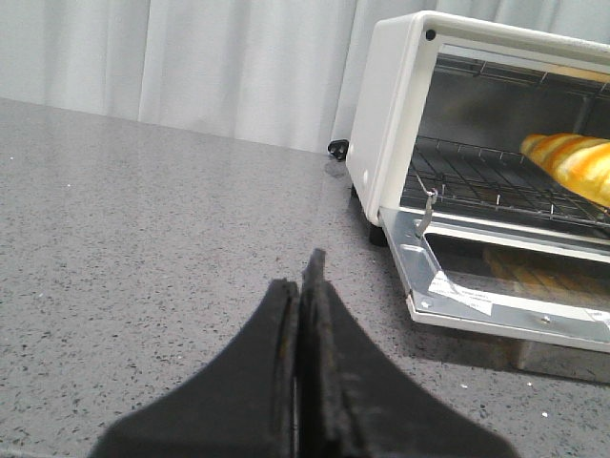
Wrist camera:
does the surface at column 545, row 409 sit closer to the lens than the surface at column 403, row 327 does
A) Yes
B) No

A) Yes

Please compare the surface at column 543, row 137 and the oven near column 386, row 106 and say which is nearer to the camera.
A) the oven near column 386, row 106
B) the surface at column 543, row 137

A) the oven near column 386, row 106

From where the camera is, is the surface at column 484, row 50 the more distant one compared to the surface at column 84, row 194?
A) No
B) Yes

A) No

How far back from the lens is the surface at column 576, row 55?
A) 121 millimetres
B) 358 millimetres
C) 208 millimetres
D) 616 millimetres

B) 358 millimetres

